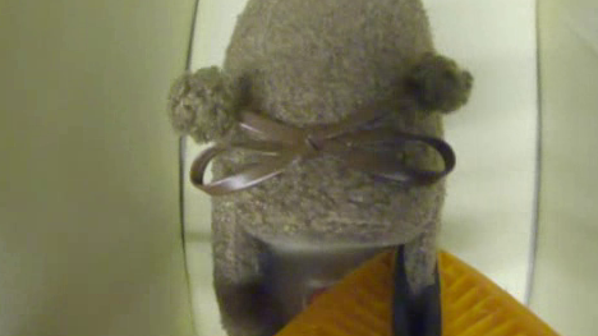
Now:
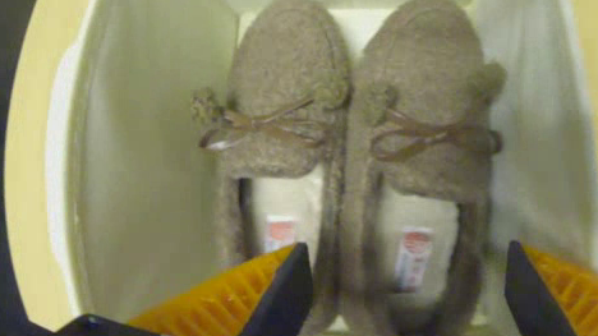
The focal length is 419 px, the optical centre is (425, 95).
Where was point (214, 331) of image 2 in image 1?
on the gripper
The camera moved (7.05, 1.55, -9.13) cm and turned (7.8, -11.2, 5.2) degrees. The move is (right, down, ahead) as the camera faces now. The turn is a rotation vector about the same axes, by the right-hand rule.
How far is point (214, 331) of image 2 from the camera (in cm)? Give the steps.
Match in image 1: it moves with the camera, so can't triangulate
Depth by eye ≈ 8.0 cm
